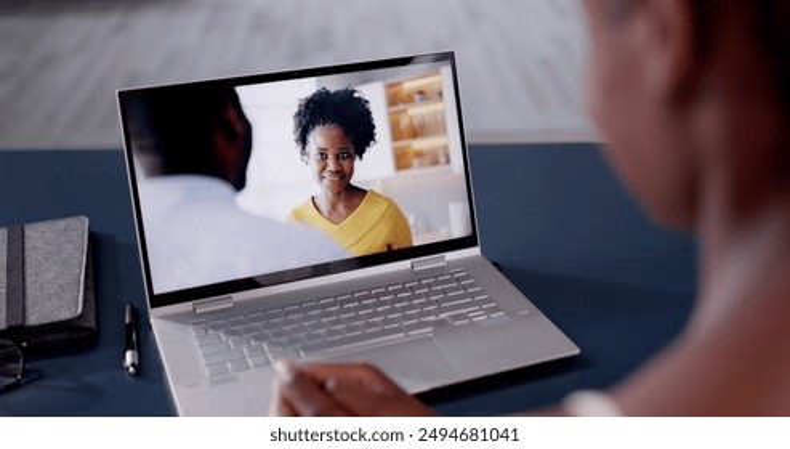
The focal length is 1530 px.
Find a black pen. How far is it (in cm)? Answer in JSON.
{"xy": [130, 342], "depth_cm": 155.8}
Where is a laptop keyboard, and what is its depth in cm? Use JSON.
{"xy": [342, 321], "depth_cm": 156.3}
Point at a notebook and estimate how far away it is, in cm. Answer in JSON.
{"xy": [310, 244], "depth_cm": 163.9}
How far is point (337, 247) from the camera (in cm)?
164.2
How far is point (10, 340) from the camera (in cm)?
153.6
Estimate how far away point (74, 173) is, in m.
1.971
